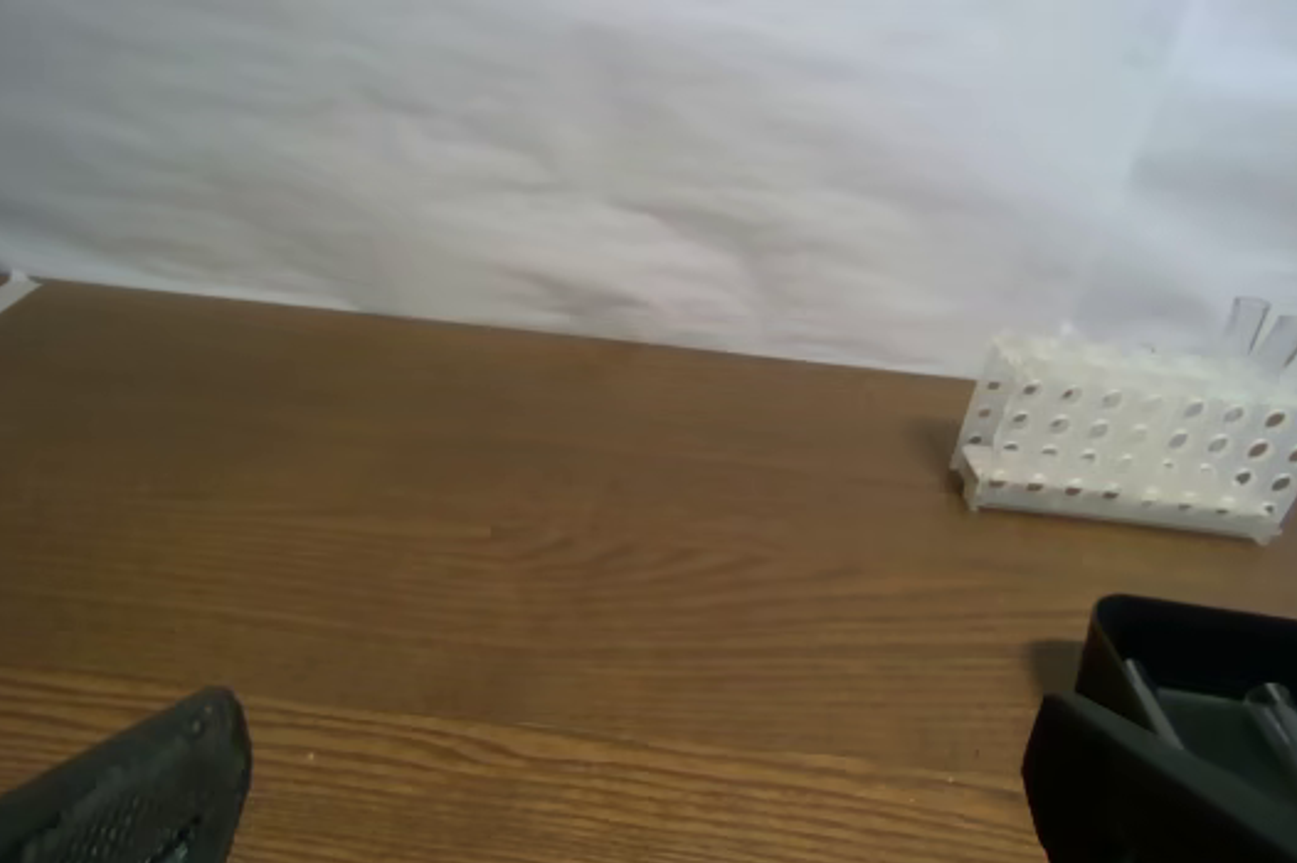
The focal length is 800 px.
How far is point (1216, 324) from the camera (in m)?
0.59
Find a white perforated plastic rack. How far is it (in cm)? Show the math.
Pixel: (1118, 435)
Edges: (1137, 522), (1156, 355)
Span in pixels = √((1156 − 1137)² + (522 − 355)²) = 168 px
Actual span ≈ 9.8 cm
Depth = focal length × actual span / span in pixels = 800 × 9.8 / 168 = 46.7 cm
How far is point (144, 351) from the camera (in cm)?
54.5
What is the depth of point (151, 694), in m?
0.30
